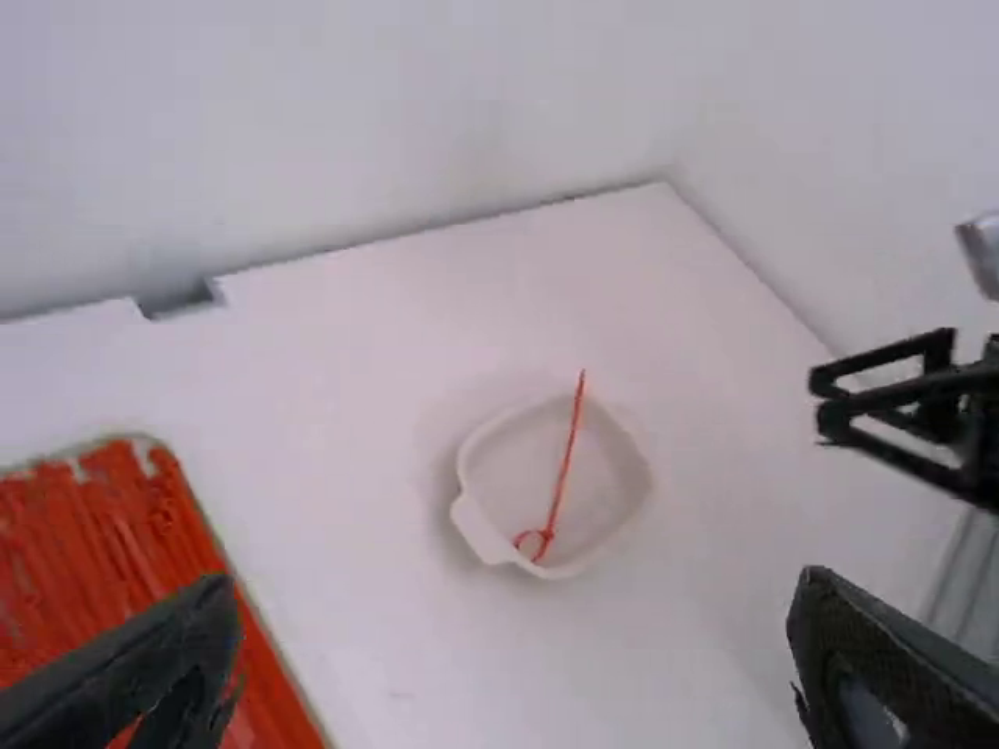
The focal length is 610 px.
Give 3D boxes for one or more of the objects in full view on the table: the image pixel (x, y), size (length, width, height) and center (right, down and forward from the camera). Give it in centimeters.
white bowl: [508, 468]; [21.2, 14.3, 4.1]; [4.3, 9.8, 53.7] cm

